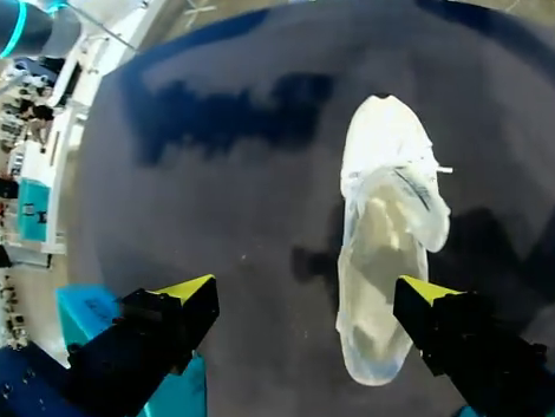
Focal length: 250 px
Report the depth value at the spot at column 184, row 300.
Approximately 3.2 in.
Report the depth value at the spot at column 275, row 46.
Approximately 13.8 in.
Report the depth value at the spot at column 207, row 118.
Approximately 15.2 in.
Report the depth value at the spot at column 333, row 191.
Approximately 11.6 in.
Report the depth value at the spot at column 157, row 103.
Approximately 17.8 in.
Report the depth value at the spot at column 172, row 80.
Approximately 17.5 in.
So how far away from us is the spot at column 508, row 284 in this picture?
Approximately 7.7 in.
